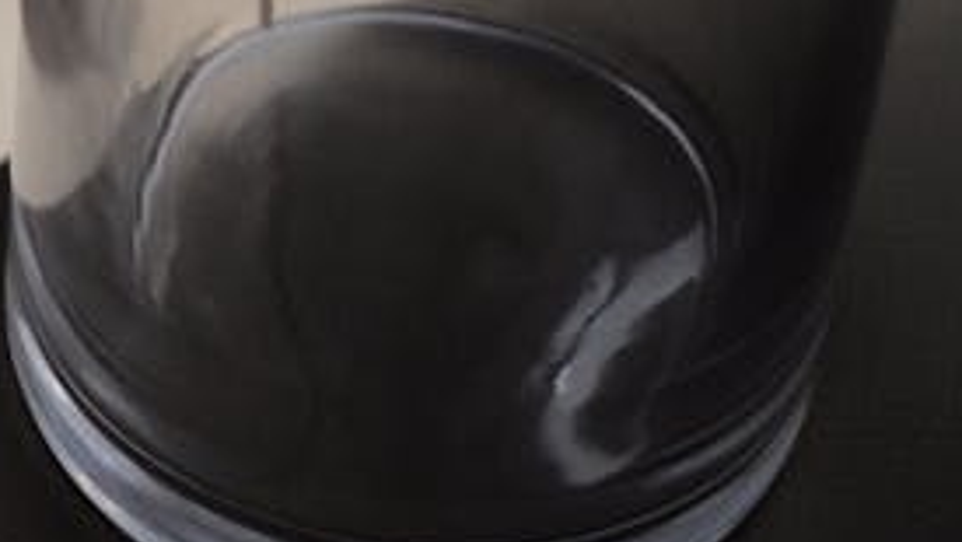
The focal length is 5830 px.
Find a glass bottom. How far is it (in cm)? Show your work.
Position in the image: (404, 326)
Endpoints: (8, 274), (802, 389)
Span in the image = √((802 − 8)² + (389 − 274)²) = 802 px
Actual span ≈ 9.5 cm
Distance = focal length × actual span / span in the image = 5830 × 9.5 / 802 = 69.1 cm
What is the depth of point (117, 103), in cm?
69.6
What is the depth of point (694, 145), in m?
0.707
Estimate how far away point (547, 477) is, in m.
0.681
